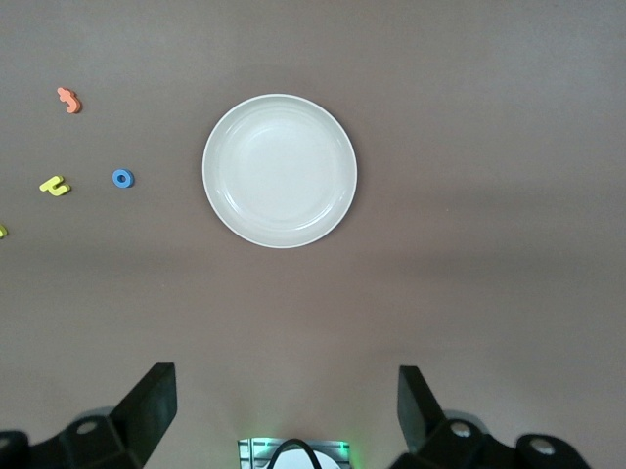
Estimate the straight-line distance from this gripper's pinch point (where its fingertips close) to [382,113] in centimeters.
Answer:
39.5

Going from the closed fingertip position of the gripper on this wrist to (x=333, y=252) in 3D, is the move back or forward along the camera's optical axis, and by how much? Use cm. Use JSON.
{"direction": "forward", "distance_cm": 38.1}

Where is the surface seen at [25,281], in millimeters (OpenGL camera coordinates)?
(-444, -70, -574)

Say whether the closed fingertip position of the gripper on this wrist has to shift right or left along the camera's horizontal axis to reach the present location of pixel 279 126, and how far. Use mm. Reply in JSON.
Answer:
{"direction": "left", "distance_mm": 36}

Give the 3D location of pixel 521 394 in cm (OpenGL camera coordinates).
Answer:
(34.0, -26.1, -61.8)

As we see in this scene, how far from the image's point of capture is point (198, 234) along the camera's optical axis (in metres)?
0.542

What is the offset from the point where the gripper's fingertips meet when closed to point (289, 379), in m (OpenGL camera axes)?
(-0.033, -0.177, -0.457)

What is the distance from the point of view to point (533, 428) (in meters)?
0.642

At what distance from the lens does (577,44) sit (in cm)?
44.8

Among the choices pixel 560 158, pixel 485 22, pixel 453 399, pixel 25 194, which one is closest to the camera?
pixel 485 22

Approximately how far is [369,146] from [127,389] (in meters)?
0.561

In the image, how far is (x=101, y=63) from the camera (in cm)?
46.8

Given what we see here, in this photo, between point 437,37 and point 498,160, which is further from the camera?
point 498,160

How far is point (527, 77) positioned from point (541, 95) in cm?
2.9

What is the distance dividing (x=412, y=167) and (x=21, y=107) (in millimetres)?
518

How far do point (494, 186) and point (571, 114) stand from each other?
125mm

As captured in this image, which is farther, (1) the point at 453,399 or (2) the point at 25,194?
(1) the point at 453,399

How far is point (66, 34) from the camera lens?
1.504 feet

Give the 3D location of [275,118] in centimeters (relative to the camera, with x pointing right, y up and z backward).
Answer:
(-5.1, 14.9, -47.9)

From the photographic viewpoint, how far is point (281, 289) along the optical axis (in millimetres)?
567

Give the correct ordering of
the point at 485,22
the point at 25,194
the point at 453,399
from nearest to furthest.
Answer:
the point at 485,22
the point at 25,194
the point at 453,399

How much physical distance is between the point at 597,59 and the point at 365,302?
427 millimetres

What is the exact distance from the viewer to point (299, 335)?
0.592 m

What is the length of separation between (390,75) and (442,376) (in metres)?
0.465

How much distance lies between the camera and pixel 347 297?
22.36 inches

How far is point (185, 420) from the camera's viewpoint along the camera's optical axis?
0.657 metres
